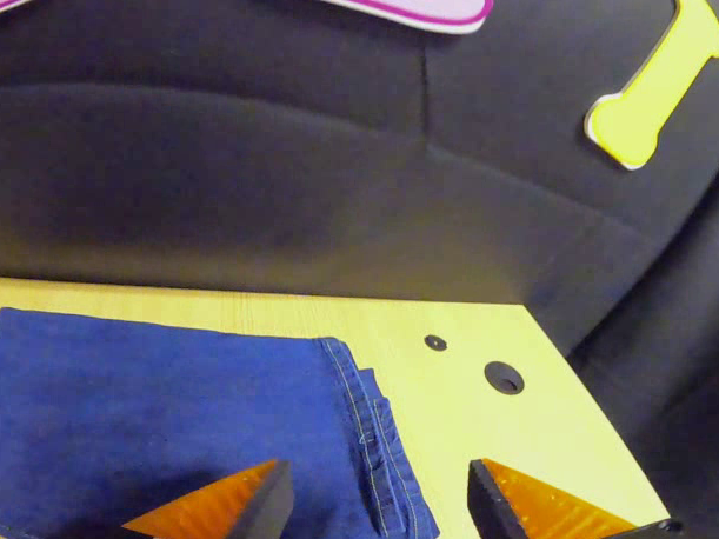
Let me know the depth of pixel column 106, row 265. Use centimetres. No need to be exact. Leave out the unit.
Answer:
28
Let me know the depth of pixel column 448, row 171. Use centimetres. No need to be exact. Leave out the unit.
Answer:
29
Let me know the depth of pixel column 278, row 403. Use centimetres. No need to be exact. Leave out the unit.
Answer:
28
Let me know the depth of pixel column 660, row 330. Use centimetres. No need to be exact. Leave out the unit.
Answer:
47
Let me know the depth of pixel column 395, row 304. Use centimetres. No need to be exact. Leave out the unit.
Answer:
42
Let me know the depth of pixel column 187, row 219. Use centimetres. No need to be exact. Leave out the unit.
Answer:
27
